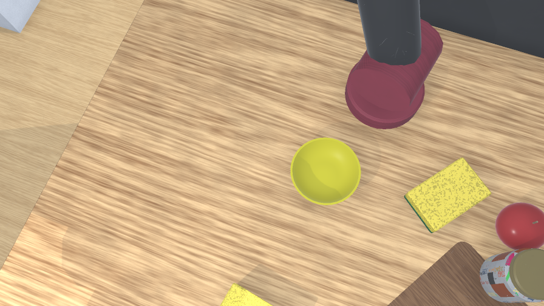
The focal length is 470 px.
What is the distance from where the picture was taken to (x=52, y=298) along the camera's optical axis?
0.69m

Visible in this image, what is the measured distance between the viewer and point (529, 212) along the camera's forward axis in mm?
643

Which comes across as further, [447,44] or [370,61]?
[447,44]

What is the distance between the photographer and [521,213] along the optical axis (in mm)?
644

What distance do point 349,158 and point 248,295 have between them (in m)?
0.26

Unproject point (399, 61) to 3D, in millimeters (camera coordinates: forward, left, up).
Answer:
(613, -167, 120)

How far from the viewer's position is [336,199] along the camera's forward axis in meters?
0.70

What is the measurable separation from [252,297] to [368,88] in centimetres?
33.6

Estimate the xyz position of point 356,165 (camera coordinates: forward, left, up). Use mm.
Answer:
(710, -129, -19)

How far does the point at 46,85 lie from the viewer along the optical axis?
170.5 centimetres

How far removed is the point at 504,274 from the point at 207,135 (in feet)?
1.55

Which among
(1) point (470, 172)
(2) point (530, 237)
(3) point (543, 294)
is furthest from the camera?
(1) point (470, 172)

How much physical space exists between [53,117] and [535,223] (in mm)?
1553

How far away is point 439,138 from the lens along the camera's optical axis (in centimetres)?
74.6

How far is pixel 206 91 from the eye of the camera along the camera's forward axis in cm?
78.5

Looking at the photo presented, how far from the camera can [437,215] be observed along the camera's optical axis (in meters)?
0.68

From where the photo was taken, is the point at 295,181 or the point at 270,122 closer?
the point at 295,181

